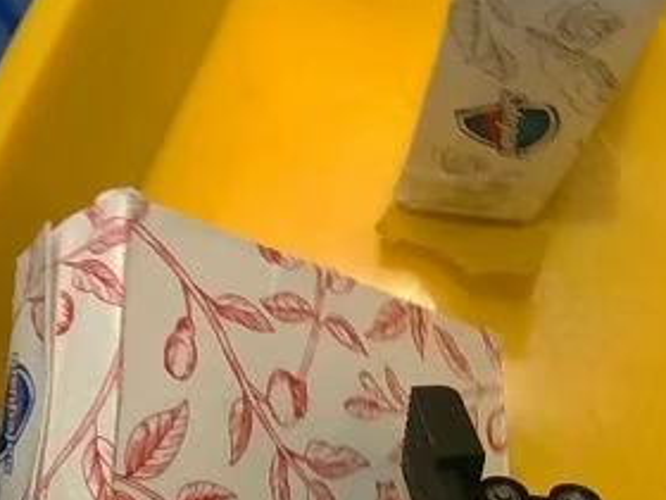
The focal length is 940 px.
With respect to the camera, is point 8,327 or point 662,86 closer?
point 8,327

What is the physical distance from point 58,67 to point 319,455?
9.9 cm

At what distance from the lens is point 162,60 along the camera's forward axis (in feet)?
0.796

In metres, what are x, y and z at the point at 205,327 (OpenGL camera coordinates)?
(-0.021, -0.013, -0.156)

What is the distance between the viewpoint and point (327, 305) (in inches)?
6.96

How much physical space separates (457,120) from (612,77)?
33mm

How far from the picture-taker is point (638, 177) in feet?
0.806

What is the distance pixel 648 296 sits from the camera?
0.234m

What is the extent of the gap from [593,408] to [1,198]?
141mm

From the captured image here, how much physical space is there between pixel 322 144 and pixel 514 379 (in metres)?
0.079

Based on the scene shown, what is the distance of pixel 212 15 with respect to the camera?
26.3 cm

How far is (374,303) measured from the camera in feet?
0.612

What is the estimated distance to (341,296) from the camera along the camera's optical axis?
18.0 centimetres

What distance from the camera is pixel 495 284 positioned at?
0.778ft

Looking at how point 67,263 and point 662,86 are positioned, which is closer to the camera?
point 67,263

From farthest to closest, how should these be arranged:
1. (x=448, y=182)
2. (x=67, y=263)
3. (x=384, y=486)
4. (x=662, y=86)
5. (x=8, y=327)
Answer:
(x=662, y=86) > (x=448, y=182) > (x=8, y=327) > (x=384, y=486) > (x=67, y=263)

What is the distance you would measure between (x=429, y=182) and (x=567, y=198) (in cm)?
3.9

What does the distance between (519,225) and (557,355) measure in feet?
0.112

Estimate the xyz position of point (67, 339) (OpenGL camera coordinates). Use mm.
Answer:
(-42, -14, -145)

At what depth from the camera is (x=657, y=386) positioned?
22.5 centimetres

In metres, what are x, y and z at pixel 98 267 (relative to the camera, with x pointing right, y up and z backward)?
(-0.038, -0.003, -0.149)

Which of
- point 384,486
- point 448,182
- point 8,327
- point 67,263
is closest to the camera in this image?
point 67,263
